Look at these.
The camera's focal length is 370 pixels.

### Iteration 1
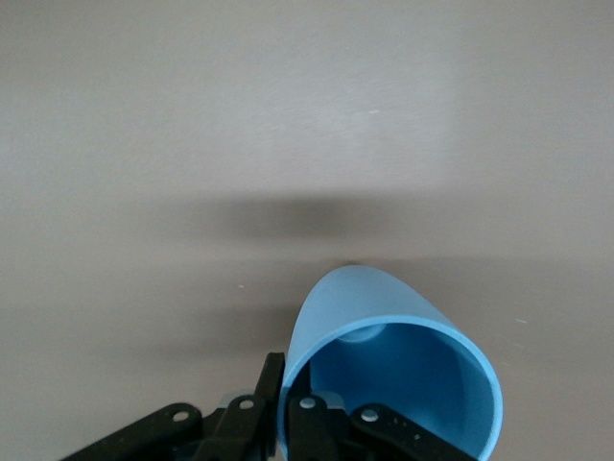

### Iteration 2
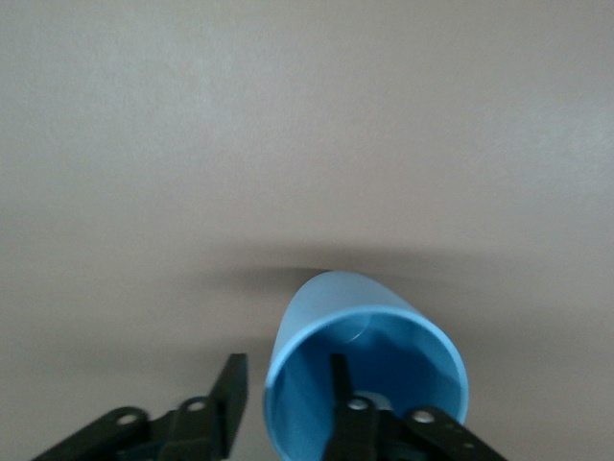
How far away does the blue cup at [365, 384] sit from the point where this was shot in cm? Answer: About 20.6 cm.
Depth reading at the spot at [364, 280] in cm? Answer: About 20.9 cm.
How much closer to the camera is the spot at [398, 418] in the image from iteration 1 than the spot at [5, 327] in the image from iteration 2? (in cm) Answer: 12.7 cm.
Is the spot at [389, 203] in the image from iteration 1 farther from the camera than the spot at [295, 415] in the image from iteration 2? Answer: Yes.
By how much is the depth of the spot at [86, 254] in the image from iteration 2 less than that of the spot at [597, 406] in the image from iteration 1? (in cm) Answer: 4.0 cm.
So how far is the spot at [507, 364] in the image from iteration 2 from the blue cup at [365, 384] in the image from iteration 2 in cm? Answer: About 12.7 cm.
